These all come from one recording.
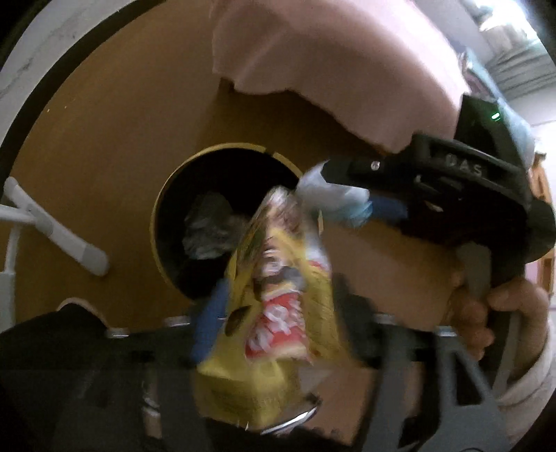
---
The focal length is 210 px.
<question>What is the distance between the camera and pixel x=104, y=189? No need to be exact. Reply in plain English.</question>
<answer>0.35m from the camera.</answer>
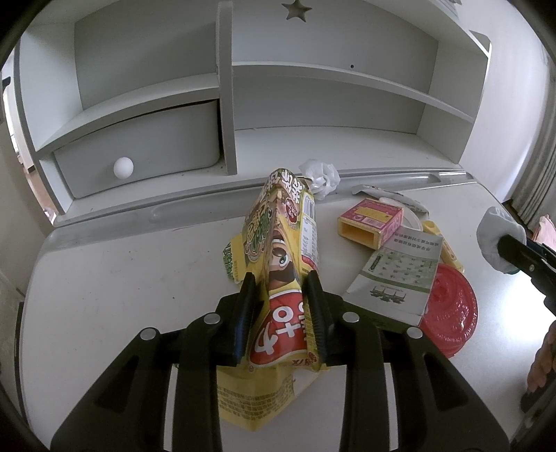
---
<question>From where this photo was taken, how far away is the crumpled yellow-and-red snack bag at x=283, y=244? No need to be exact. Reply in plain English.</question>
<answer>Roughly 0.11m.</answer>
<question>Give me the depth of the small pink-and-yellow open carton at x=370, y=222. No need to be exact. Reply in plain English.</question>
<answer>Depth: 0.16m.</answer>
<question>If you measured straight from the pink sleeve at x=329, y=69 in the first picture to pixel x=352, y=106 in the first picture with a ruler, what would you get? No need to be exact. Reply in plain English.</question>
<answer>That's roughly 0.09m.</answer>
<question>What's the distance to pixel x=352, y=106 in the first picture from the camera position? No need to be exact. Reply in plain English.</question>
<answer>About 0.32m from the camera.</answer>
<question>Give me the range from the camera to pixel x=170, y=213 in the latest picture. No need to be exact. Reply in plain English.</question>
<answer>It's roughly 0.18m from the lens.</answer>
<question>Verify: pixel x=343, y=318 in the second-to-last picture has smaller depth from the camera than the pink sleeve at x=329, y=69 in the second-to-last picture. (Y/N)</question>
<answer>Y</answer>
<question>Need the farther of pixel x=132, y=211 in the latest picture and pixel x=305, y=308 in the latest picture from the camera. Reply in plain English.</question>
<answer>Pixel x=132, y=211 in the latest picture is the more distant one.</answer>
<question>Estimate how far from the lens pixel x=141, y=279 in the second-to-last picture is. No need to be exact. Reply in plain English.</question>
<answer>Somewhere near 0.38m.</answer>
